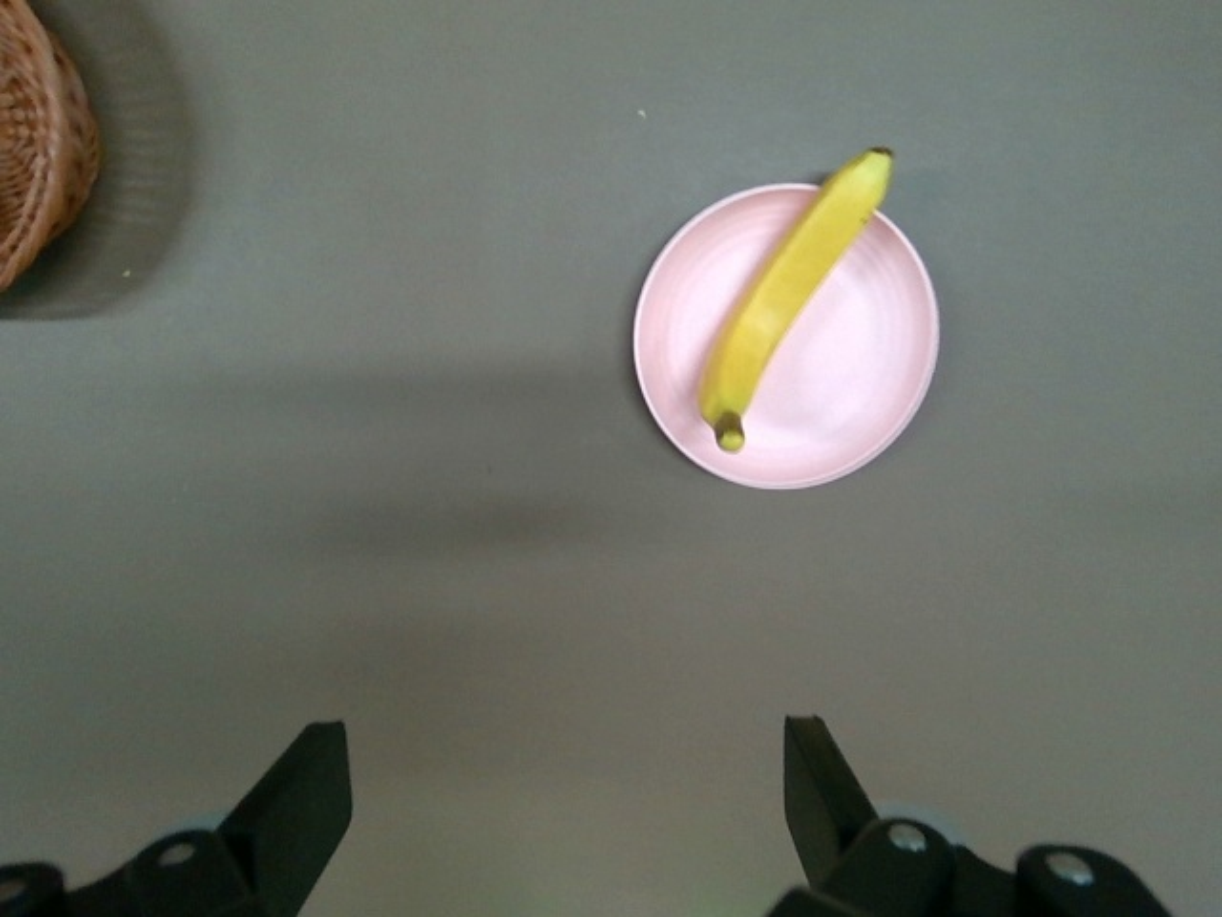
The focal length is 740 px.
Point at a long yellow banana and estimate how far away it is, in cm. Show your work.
Position in the image: (821, 237)
Edge pixels: (710, 424), (865, 151)
Size in the image = √((865 − 710)² + (424 − 151)²) = 314 px
Actual size ≈ 17.9 cm
Depth = focal length × actual size / size in the image = 740 × 17.9 / 314 = 42.2 cm
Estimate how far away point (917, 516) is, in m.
0.529
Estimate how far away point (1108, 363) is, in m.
0.499
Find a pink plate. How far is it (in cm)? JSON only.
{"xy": [842, 390], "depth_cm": 50.2}
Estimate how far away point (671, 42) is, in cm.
46.4
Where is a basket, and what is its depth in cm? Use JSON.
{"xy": [48, 128], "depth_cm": 42.8}
